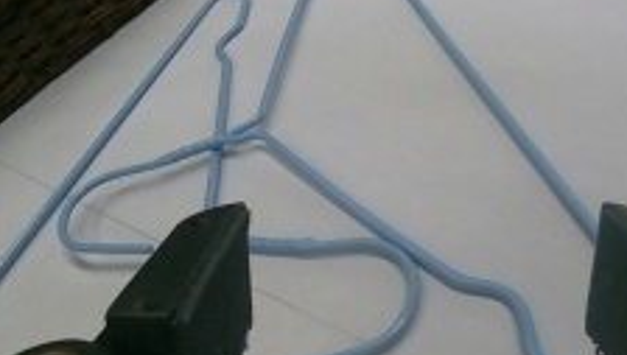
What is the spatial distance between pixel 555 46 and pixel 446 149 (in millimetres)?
75

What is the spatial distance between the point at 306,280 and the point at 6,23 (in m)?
0.271

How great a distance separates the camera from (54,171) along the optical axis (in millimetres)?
335

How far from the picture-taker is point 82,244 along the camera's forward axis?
27.8 centimetres

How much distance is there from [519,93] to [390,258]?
0.095 metres

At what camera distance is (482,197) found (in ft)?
0.729

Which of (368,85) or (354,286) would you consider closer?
(354,286)

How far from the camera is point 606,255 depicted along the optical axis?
0.092 meters

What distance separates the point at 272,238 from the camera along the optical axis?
242mm

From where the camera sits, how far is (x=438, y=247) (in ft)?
0.699

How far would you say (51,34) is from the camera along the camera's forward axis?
400mm

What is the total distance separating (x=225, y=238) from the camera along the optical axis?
3.50 inches

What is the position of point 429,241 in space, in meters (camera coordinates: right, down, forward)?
(0.042, 0.023, 0.216)

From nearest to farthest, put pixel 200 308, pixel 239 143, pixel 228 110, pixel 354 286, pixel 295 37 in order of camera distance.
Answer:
pixel 200 308 < pixel 354 286 < pixel 239 143 < pixel 228 110 < pixel 295 37

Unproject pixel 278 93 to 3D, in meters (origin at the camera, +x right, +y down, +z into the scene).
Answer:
(-0.017, -0.042, 0.314)

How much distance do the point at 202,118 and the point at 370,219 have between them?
0.129 metres

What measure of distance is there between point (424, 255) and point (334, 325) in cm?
3.9

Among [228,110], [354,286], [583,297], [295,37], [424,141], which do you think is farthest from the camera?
[295,37]

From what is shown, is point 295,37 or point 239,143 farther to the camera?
point 295,37

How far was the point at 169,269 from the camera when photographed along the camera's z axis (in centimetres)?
8.0

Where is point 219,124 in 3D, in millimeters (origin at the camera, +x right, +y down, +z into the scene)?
(-46, -26, 310)

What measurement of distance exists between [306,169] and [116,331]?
0.193 meters

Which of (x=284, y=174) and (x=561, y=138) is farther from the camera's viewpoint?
(x=284, y=174)
